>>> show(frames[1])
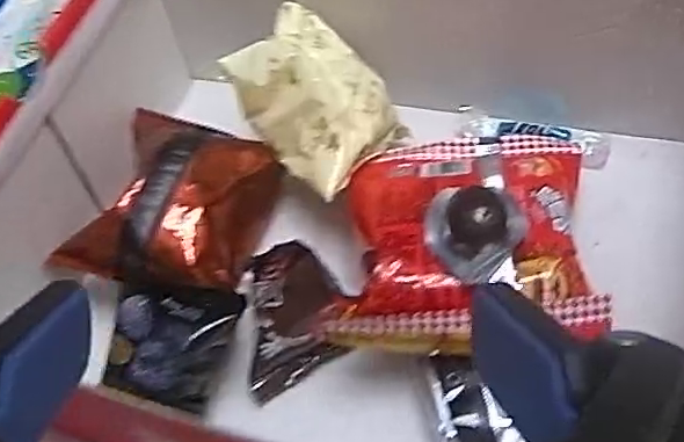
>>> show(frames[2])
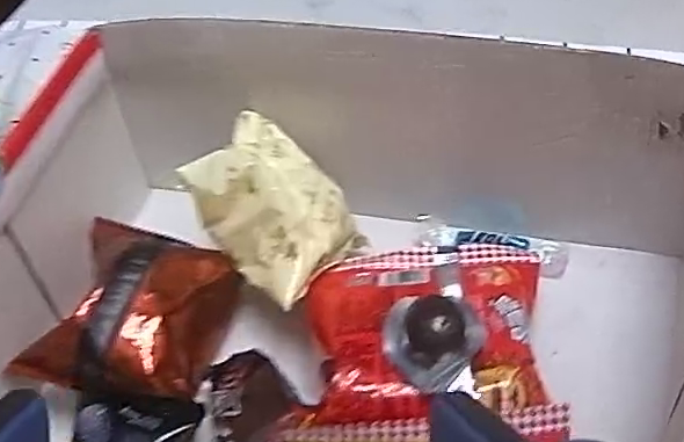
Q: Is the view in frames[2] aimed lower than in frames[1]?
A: No.
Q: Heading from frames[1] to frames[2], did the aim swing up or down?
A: Up.
